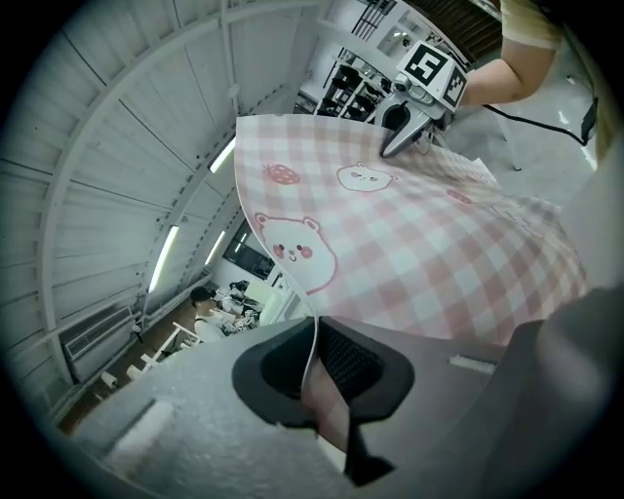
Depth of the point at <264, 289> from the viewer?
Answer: around 1.53 metres
